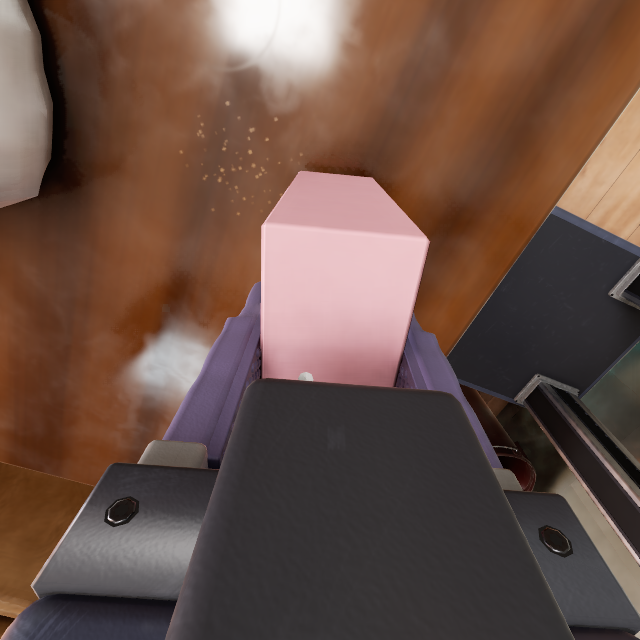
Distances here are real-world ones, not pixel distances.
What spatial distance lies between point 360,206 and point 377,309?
0.146ft

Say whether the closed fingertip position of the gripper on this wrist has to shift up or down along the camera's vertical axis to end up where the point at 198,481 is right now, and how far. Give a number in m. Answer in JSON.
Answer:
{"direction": "down", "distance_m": 0.036}

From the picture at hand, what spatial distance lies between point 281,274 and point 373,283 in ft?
0.090

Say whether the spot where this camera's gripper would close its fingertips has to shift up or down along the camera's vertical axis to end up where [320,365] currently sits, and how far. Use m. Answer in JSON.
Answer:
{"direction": "down", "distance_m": 0.024}

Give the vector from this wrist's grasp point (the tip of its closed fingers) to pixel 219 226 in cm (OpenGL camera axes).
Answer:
(-8.0, 6.2, -9.6)

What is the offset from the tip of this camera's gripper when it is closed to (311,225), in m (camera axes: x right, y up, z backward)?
(-0.007, 0.018, 0.070)

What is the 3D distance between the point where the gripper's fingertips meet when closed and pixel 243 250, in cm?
13.0

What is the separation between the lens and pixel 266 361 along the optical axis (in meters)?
0.119

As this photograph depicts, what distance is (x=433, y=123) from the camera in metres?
0.229

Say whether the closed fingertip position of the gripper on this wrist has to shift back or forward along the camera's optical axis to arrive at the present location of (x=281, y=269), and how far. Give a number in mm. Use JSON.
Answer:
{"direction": "back", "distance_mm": 65}

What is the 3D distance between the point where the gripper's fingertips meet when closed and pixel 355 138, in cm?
13.2

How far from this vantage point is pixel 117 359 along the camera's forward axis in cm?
32.4

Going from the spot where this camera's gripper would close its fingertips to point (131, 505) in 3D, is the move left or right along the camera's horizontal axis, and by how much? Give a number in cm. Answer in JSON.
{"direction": "left", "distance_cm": 3.4}

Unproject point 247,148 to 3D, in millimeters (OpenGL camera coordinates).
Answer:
(-49, 116, -238)

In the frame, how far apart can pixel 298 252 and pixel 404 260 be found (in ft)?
0.101

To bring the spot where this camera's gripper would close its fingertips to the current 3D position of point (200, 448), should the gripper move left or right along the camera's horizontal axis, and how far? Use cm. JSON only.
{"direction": "left", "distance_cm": 3.0}

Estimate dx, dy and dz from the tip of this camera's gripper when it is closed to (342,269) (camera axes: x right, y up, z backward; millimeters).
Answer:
(2, 6, 65)

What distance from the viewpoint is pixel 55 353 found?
0.322 meters

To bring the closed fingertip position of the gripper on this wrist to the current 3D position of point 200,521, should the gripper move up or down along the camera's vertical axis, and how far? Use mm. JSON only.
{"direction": "down", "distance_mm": 39}

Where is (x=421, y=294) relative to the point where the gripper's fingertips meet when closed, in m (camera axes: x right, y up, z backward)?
(0.079, 0.012, -0.119)
